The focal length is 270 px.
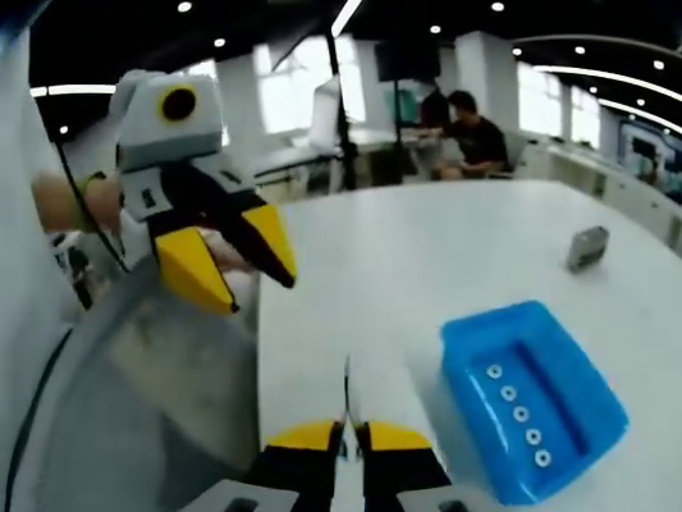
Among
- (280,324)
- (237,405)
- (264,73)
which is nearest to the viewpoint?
(237,405)

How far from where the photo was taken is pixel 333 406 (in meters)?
0.216

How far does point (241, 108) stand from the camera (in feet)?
10.658

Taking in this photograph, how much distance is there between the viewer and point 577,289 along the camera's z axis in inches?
11.78

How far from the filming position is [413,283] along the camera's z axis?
14.27 inches

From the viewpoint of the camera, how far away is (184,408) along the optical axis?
0.634ft

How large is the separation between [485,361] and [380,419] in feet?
0.401

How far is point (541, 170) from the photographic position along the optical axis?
225.6 cm

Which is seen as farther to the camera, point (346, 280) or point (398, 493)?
point (346, 280)

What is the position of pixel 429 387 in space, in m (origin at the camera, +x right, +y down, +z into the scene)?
(0.082, 0.120, 0.220)

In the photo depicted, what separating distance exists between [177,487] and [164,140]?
0.898 ft

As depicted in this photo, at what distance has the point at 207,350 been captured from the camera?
23.8cm

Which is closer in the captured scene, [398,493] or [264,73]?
[398,493]

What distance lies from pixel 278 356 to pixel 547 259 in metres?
0.458

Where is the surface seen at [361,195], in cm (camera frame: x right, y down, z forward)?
(5.6, -16.9, 73.8)

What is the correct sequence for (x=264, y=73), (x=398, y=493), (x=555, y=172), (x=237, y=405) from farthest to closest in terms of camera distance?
1. (x=264, y=73)
2. (x=555, y=172)
3. (x=237, y=405)
4. (x=398, y=493)

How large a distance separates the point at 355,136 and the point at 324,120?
1926 millimetres

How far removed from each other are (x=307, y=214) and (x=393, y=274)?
33.2cm

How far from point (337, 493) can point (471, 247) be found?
0.417 metres

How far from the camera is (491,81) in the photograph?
256.0cm

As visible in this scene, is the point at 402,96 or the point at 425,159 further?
the point at 425,159

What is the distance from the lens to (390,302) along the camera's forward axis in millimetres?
333

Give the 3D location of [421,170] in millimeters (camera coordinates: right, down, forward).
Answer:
(677, -739, 2166)
